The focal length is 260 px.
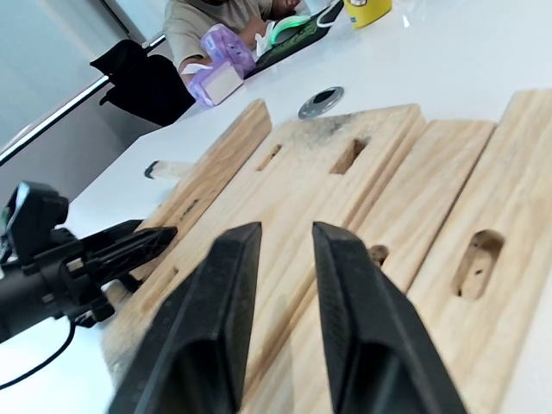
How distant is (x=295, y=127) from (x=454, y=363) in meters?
0.215

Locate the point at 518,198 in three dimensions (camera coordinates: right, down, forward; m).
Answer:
(0.100, -0.009, 0.109)

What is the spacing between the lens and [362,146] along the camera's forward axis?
0.589ft

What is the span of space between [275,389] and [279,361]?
0.41 inches

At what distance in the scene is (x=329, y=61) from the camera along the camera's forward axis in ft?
1.332

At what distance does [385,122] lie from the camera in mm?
178

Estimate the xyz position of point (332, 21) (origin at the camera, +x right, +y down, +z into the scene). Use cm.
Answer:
(11.7, -43.8, 57.7)

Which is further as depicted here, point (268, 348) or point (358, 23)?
point (358, 23)

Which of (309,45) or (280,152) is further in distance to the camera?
(309,45)

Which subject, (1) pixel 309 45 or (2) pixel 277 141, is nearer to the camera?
(2) pixel 277 141

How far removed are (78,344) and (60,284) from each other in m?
0.087

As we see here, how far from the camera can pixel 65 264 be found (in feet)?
0.662

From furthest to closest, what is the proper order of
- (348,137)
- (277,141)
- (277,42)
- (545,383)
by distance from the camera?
(277,42)
(277,141)
(348,137)
(545,383)

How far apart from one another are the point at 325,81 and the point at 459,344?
14.24 inches

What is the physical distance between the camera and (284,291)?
131 millimetres

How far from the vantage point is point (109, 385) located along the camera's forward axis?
0.193 m

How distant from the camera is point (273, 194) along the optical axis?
193 mm

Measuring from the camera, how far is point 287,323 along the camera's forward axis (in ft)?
0.406

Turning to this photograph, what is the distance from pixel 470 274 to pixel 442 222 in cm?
2.6

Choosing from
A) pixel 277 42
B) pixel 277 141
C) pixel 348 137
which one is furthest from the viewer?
pixel 277 42

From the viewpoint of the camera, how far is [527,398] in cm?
8.4

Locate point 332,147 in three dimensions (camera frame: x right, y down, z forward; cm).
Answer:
(3.9, -5.4, 19.2)

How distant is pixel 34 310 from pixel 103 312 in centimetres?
4.6
